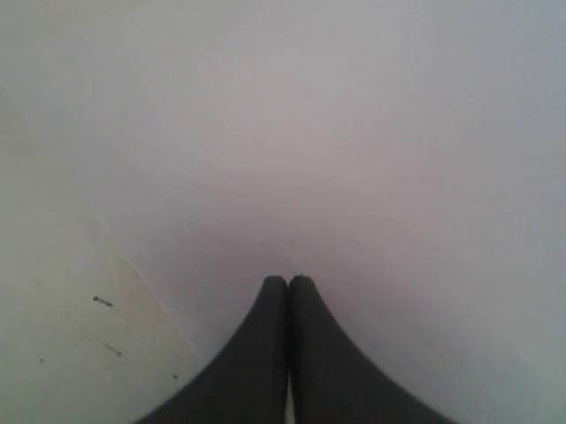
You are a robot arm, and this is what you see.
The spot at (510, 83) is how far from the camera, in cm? About 20 cm.
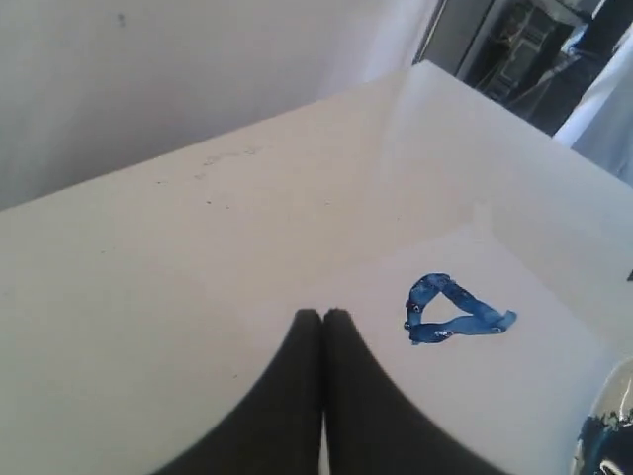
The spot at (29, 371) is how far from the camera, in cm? About 29 cm.
